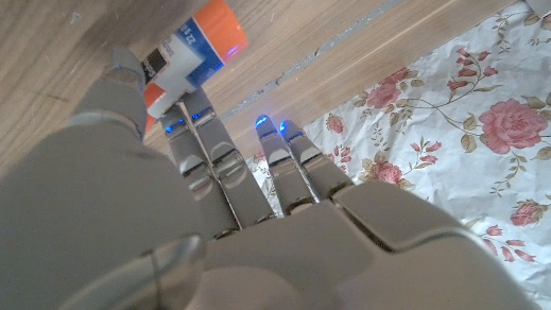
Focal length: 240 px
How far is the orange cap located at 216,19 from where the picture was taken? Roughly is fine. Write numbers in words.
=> eleven centimetres
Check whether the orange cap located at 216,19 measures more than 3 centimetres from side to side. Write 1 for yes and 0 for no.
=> 0
